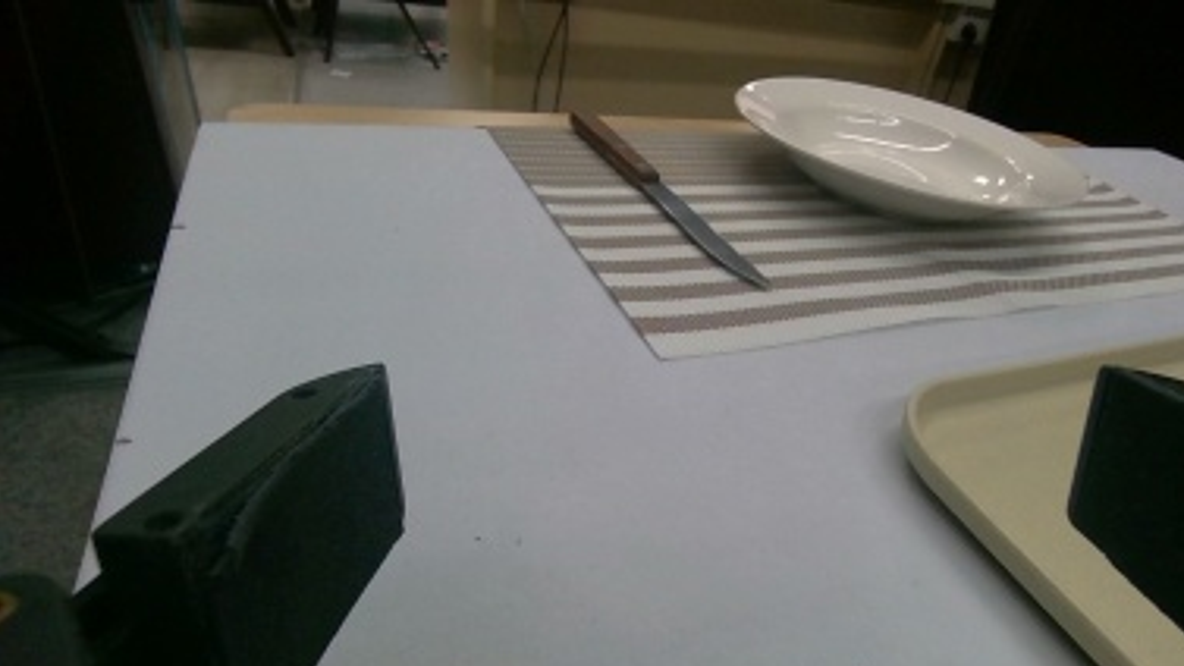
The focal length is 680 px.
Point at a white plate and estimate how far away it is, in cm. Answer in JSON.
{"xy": [896, 149], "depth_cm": 46.8}
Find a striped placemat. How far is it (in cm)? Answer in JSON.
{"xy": [865, 271], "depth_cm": 32.9}
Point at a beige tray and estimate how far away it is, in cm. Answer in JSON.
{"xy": [993, 431], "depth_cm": 23.4}
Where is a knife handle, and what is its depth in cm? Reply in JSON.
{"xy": [595, 133], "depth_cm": 40.2}
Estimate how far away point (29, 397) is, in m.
1.04
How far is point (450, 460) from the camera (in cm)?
18.8
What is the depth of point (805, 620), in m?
0.16
